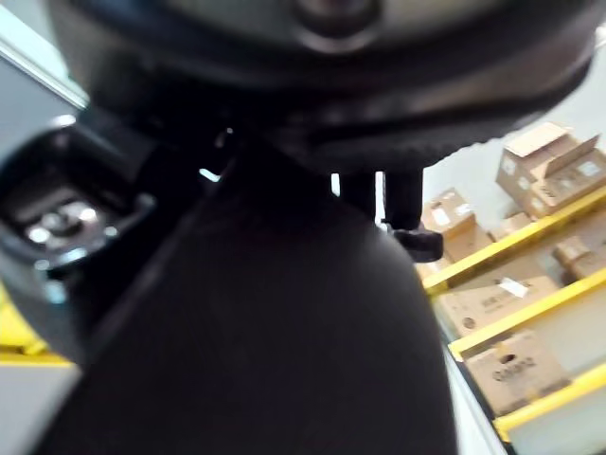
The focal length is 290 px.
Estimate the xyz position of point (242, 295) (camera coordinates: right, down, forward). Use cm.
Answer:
(-1.1, 1.0, 4.6)

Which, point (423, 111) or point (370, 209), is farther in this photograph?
point (370, 209)

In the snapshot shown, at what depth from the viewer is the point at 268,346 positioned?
0.044m

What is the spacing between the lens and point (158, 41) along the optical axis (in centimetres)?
4.2

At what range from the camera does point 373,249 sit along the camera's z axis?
0.209ft

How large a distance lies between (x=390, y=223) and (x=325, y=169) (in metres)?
0.067

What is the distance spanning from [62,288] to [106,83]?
0.117 ft

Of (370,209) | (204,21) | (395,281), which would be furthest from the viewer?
(370,209)

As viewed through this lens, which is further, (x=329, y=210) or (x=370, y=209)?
(x=370, y=209)

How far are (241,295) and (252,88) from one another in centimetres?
3.5

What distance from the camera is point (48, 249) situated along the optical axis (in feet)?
0.139

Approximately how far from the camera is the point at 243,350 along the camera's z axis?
0.139 feet

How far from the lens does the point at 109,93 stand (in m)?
0.051

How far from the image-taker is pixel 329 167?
0.237 ft

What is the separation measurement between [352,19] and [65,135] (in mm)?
52

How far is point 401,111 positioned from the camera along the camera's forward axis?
0.055 m

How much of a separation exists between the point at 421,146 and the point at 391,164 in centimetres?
1.0

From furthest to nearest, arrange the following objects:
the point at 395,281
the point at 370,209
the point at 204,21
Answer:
the point at 370,209 → the point at 395,281 → the point at 204,21

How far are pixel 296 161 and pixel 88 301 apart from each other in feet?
0.157

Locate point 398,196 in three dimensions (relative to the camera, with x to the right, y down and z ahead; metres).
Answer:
(0.038, -0.016, 0.123)

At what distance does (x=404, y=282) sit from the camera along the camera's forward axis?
64 millimetres

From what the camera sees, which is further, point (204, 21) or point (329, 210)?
point (329, 210)

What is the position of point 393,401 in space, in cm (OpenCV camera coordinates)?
(1.4, 2.8, 4.8)
